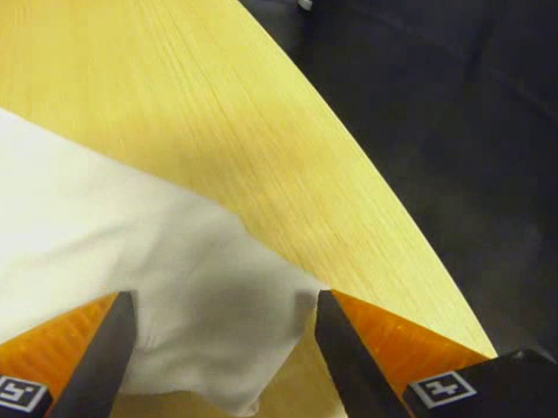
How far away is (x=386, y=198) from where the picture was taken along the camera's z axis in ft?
0.656

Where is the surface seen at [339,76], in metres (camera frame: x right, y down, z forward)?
(0.099, -0.226, 0.545)

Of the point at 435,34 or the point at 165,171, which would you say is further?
the point at 435,34

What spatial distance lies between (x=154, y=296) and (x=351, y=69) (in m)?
0.490

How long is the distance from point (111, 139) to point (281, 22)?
486mm

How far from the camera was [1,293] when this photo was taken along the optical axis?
14.5 centimetres

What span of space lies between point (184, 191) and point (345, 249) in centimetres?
8.6

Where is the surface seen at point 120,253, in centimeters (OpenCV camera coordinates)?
(-7.3, 2.6, 16.5)

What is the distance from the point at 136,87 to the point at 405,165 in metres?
0.430

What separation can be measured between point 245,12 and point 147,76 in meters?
0.117

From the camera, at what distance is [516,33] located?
32.0 centimetres

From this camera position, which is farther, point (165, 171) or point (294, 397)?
point (165, 171)

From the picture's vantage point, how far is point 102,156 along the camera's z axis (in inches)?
7.54

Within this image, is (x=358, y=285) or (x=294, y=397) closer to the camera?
(x=294, y=397)

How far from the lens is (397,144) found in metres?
0.539

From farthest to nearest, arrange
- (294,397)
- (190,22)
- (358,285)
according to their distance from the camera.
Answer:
(190,22), (358,285), (294,397)

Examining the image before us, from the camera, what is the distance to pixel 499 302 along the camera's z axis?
1.572ft

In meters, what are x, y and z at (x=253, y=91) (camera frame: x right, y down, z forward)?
(-0.015, -0.085, 0.232)

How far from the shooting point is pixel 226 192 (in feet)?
0.637

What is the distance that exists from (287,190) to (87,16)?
268 mm

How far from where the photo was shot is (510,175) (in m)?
0.427

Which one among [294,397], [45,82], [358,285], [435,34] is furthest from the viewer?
[435,34]

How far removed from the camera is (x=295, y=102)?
9.00 inches
